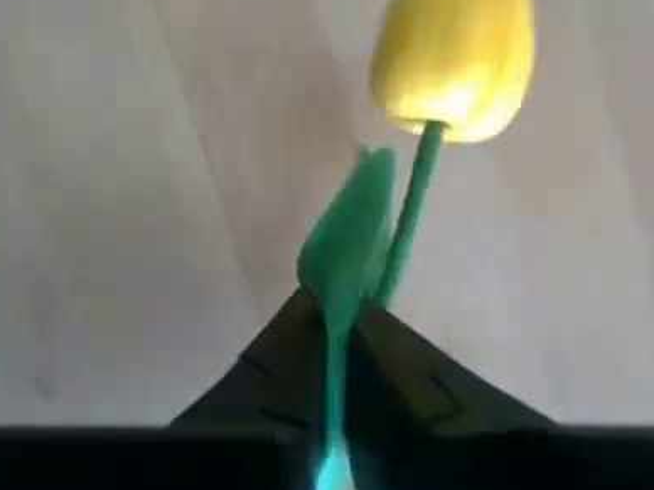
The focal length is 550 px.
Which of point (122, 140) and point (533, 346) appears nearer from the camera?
point (122, 140)

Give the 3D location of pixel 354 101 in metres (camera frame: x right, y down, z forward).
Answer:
(0.009, -0.048, 0.181)

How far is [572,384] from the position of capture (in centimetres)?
20.8

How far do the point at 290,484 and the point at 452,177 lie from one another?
16.6cm

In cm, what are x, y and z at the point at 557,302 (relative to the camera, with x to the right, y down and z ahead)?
(8.2, 2.0, 20.5)

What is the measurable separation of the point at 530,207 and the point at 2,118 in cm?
17.6

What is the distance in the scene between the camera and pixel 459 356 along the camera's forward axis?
195 mm

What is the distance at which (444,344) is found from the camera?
0.635ft

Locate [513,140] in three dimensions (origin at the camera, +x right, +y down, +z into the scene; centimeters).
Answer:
(6.5, -3.7, 19.8)

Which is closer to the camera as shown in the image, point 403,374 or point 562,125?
point 403,374

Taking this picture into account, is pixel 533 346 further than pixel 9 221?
Yes

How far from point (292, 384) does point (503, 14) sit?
3.70 inches

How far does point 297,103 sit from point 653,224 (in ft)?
0.466

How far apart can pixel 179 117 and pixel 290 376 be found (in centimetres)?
12.0

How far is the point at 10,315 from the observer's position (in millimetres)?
154

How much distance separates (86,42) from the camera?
15.7cm

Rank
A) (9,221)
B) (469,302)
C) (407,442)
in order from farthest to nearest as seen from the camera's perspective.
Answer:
(469,302)
(9,221)
(407,442)

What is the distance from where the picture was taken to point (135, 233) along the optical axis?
6.42 inches

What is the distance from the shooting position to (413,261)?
189mm

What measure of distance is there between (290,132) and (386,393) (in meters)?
0.119

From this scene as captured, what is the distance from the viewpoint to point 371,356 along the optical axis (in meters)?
0.077

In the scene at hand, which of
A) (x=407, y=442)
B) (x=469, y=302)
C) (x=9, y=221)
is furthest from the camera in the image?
(x=469, y=302)

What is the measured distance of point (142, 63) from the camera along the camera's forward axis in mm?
162
